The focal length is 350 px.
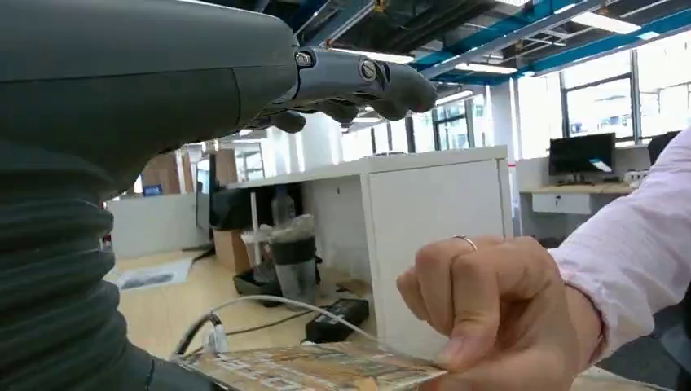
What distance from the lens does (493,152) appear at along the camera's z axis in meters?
0.426

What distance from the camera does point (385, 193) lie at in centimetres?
35.7

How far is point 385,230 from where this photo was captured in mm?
358

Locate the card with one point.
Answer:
(319, 368)

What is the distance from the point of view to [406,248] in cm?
37.1

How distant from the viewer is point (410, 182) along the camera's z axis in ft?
1.217

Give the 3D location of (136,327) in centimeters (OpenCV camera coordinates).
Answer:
(-41.1, 23.7, 65.6)

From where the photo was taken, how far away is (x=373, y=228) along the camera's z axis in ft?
1.160

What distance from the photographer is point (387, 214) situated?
14.13 inches

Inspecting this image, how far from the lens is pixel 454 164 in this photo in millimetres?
398

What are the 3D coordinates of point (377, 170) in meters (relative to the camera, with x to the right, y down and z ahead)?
(0.024, -0.031, 0.352)
